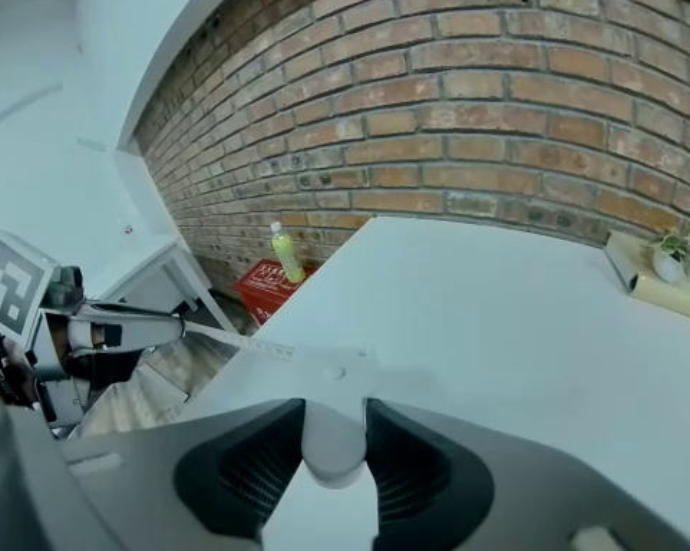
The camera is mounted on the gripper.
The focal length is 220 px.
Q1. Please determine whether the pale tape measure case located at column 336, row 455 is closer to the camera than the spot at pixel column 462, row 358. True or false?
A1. True.

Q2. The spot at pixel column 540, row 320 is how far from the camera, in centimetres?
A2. 21.7 centimetres.

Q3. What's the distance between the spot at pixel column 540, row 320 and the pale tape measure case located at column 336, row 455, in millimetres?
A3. 284 millimetres.

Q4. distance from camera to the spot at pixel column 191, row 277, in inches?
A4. 37.4 inches.

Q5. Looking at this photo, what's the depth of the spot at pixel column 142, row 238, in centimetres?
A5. 110.7 centimetres.

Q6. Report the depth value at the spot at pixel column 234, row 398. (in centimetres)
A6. 21.1 centimetres.

